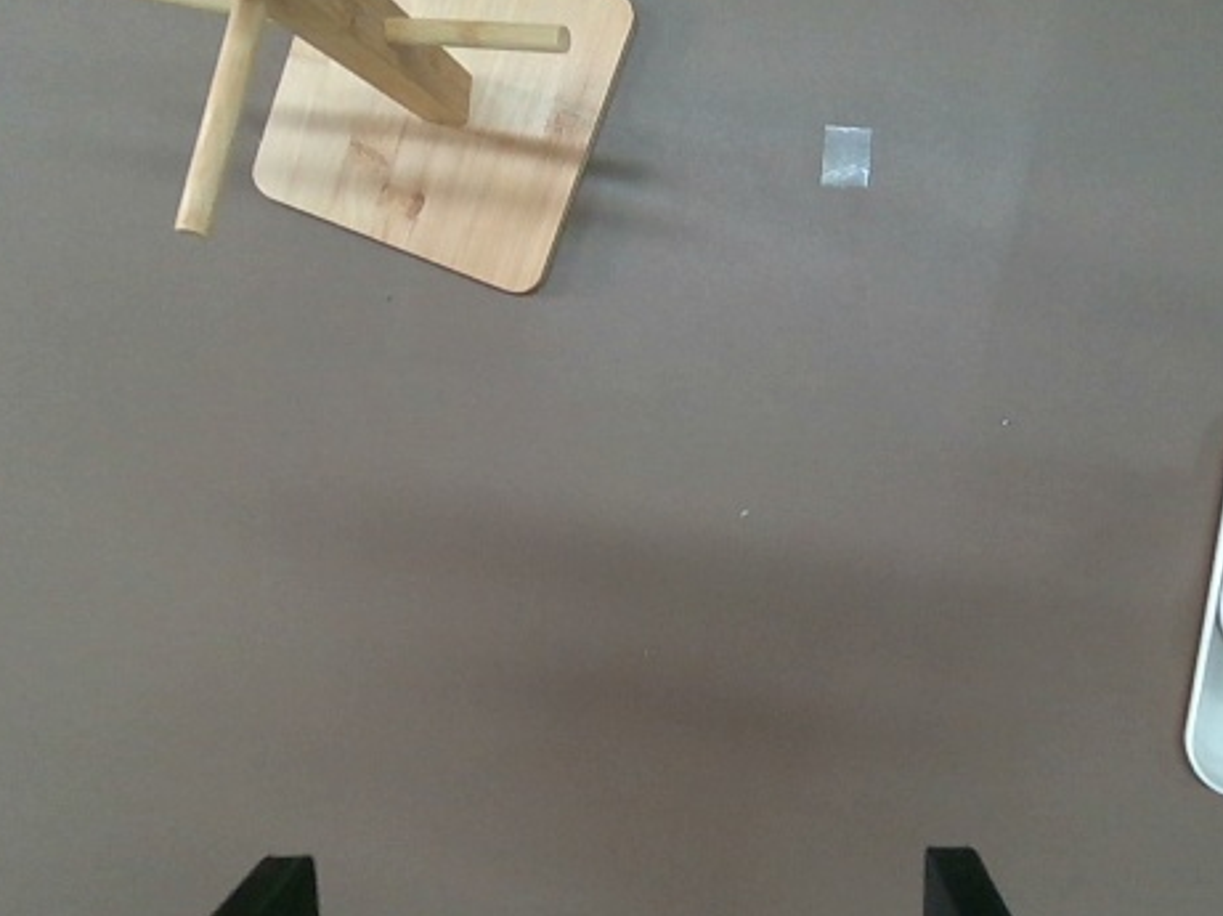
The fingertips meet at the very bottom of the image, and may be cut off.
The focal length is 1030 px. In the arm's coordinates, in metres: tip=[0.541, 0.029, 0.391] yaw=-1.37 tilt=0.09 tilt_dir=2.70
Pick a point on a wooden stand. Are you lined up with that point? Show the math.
Wooden stand: pixel (433, 91)
Going straight down, the gripper lands at: (714, 484)
Error right in the picture: about -0.123 m
Error up in the picture: about 0.193 m
Picture right, in the arm's axes = (cos(yaw), sin(yaw)) = (cos(-1.37), sin(-1.37)) = (0.199, -0.980)
Picture up, in the arm's axes = (-sin(yaw), cos(yaw)) = (0.980, 0.199)
Move = error right * picture right + error up * picture up = -0.123 * (0.199, -0.980) + 0.193 * (0.980, 0.199) = (0.165, 0.159) m
New position = tip + move = (0.541, 0.029) + (0.165, 0.159) = (0.706, 0.188) m
Length of the move = sqrt(0.165^2 + 0.159^2) = 0.229 m
Lined up (within 0.02 m)? 0.229 >= 0.02, so no
